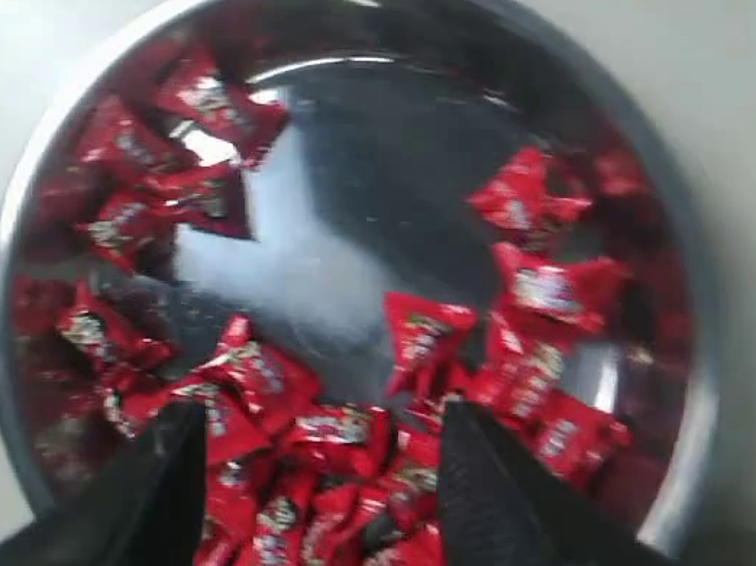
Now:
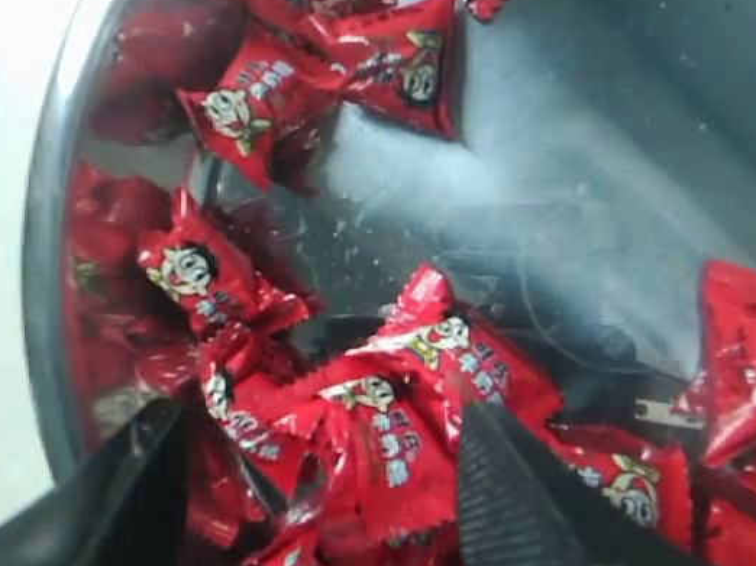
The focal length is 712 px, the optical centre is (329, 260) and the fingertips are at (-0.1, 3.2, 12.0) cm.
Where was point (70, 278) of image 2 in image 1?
[17, 352]
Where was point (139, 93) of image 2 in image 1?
[51, 228]
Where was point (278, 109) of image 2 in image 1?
[136, 229]
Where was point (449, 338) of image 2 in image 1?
[248, 352]
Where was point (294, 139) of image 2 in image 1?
[149, 246]
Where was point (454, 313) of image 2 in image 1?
[252, 338]
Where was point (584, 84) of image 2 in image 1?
[310, 201]
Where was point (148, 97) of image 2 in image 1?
[57, 230]
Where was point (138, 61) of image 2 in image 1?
[48, 209]
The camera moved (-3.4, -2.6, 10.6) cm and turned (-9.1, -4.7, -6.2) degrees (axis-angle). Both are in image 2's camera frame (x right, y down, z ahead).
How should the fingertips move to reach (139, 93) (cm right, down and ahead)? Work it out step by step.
Same point in image 1: (51, 228)
Lens distortion: small, but the parallax is too slight for a reliable depth
Depth ≈ 15.1 cm
Right of the camera = (x - centre x) * depth / focal length = (139 - 329) * 15.1 / 712 = -4.0 cm
Down from the camera = (y - centre y) * depth / focal length = (93 - 260) * 15.1 / 712 = -3.5 cm
From the fingertips = (right, down, depth) - fingertips = (-4.0, -3.5, 15.1) - (-0.1, 3.2, 12.0) = (-3.9, -6.7, 3.1) cm
Between the fingers? no
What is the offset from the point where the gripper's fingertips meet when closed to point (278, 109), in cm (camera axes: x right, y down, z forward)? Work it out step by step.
Same point in image 1: (136, 229)
Lens distortion: small
Without the rotation = (136, 229) rotated by (9.1, 4.7, 6.2) degrees = (205, 98)
Parallax in x = 205 - 278 = -73 px
Pixels from centre = 205 - 329 = -124 px
Depth = (focal length * move right - pixels from centre * move ahead) / parallax = (712 * (-3.4) - (-124) * 10.6) / (-73) = (-2420.8 - (-1314.4)) / (-73) = -1106.4 / (-73) = 15.2 cm
Right of the camera = (x - centre x) * depth / focal length = (278 - 329) * 15.2 / 712 = -1.1 cm
Down from the camera = (y - centre y) * depth / focal length = (109 - 260) * 15.2 / 712 = -3.2 cm
From the fingertips = (right, down, depth) - fingertips = (-1.1, -3.2, 15.2) - (-0.1, 3.2, 12.0) = (-1.0, -6.4, 3.2) cm
Between the fingers? no
